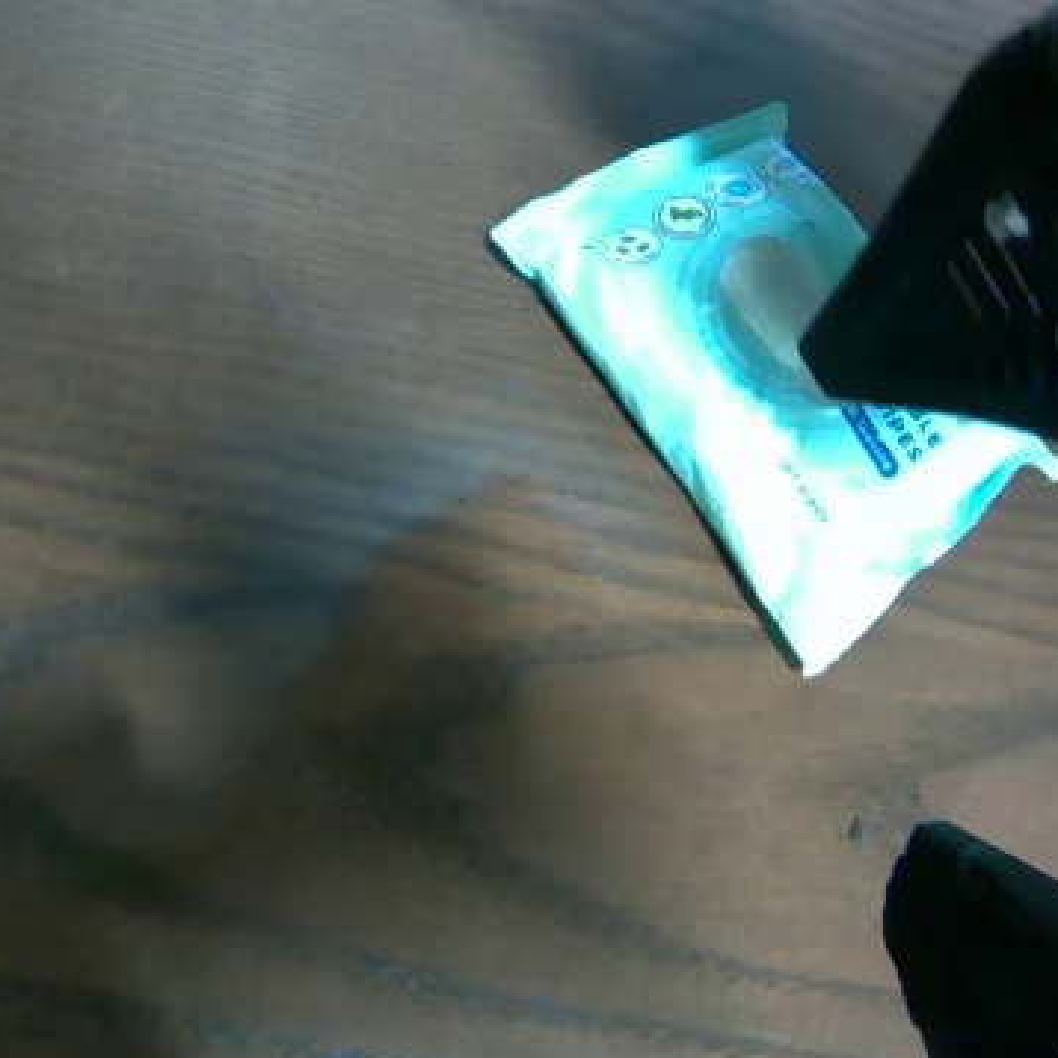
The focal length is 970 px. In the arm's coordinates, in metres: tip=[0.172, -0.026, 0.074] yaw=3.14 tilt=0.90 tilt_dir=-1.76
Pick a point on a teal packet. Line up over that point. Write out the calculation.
Teal packet: pixel (686, 256)
Spot straight below the gripper: (299, 918)
Offset right in the image ≈ 0.076 m
Offset up in the image ≈ 0.141 m
Image right, in the arm's axes = (cos(yaw), sin(yaw)) = (cos(3.14), sin(3.14)) = (-1.000, 0.002)
Image up, in the arm's axes = (-sin(yaw), cos(yaw)) = (-0.002, -1.000)
Move = offset right · image right + offset up · image up = 0.076 · (-1.000, 0.002) + 0.141 · (-0.002, -1.000) = (-0.076, -0.141) m
Target = tip + move = (0.172, -0.026) + (-0.076, -0.141) = (0.096, -0.167) m
Distance to move = √((-0.076)² + (-0.141)²) = 0.160 m
Lined up before the move (within 0.02 m)? 0.160 ≥ 0.02, so no
